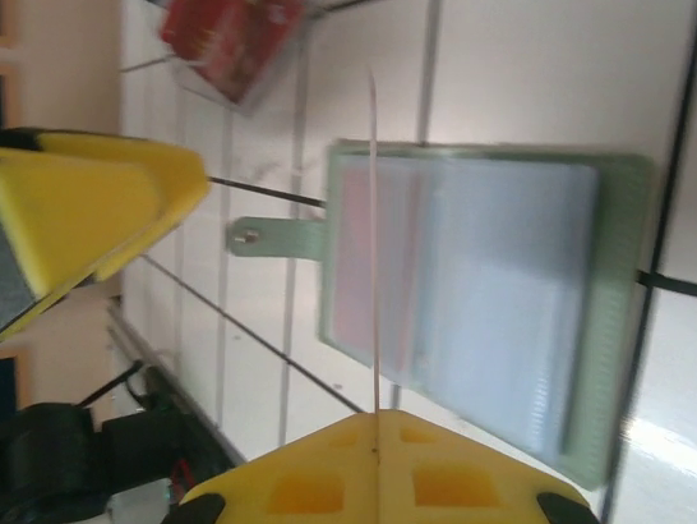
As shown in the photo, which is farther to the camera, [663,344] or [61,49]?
[61,49]

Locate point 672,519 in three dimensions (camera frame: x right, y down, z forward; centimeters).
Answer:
(9.2, 7.3, 14.0)

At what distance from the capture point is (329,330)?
26.9 centimetres

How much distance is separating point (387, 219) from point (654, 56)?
0.116 meters

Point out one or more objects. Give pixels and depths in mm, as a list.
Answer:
- red card [232,18]: 271 mm

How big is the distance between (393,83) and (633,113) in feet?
0.353

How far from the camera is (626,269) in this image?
5.66 inches

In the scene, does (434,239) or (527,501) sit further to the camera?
(434,239)

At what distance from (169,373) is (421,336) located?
14.81 inches

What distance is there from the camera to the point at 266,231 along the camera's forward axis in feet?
0.870

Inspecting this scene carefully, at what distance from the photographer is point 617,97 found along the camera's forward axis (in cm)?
14.4

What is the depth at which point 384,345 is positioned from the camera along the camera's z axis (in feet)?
0.753

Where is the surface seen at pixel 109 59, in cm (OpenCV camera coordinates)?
(-29.5, -25.0, 62.4)

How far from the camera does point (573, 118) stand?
0.155 meters

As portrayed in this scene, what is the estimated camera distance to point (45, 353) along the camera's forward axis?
2.256 feet

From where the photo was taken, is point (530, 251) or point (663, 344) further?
point (530, 251)

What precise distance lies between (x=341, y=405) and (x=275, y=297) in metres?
0.086

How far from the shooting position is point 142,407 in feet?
1.732
